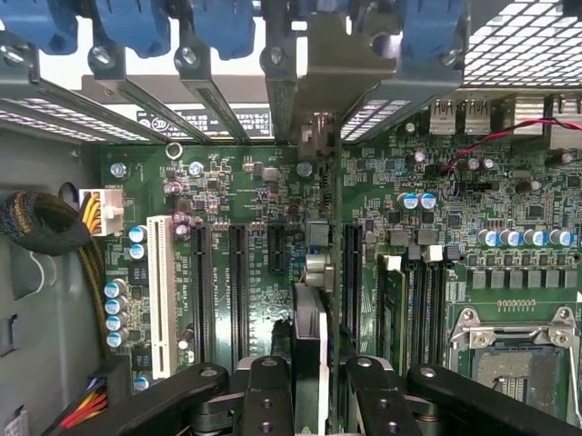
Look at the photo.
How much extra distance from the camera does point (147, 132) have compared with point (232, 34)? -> 8.7 centimetres
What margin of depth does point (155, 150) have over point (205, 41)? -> 11.7 centimetres
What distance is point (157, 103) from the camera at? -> 11.1 centimetres
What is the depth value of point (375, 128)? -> 14.7 centimetres
